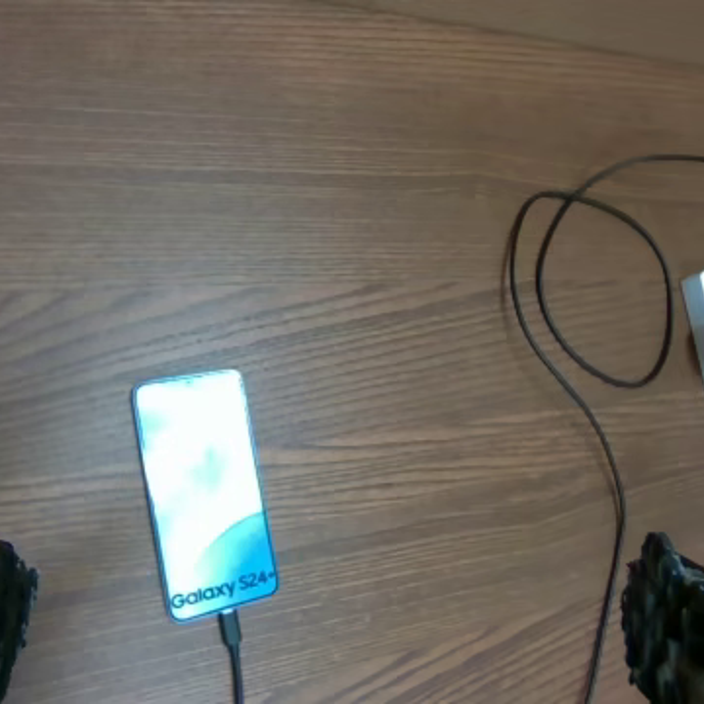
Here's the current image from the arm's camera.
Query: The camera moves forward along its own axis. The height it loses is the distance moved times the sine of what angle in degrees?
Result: roughly 64 degrees
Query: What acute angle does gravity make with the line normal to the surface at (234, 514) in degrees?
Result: roughly 1 degree
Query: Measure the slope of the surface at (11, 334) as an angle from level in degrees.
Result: roughly 0 degrees
